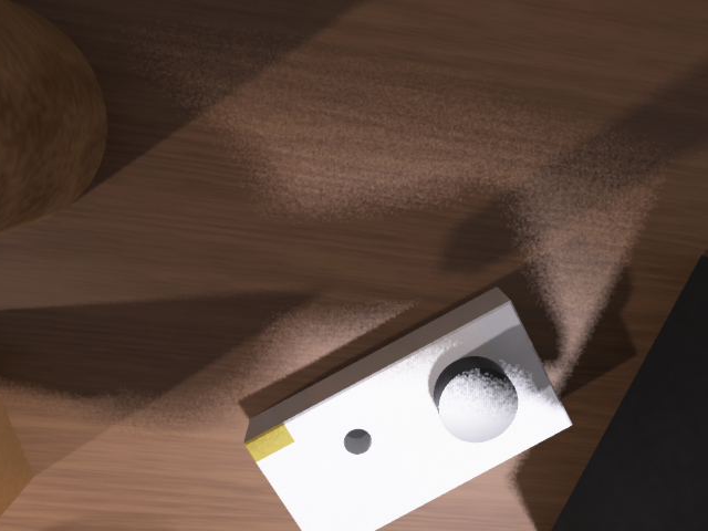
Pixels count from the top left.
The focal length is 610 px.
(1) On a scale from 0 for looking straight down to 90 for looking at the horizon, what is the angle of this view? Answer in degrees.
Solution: 13
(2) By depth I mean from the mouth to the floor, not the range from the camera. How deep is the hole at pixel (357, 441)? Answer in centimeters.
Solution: 0.7
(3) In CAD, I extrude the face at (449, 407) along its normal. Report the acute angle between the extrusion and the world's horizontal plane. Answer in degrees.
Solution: 90
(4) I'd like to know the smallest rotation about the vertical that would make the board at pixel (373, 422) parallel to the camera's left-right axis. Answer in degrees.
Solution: 29
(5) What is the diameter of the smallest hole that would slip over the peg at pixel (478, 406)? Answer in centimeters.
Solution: 1.8
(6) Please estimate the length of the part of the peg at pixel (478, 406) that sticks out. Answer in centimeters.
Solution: 0.7
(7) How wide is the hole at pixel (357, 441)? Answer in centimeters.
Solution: 0.6
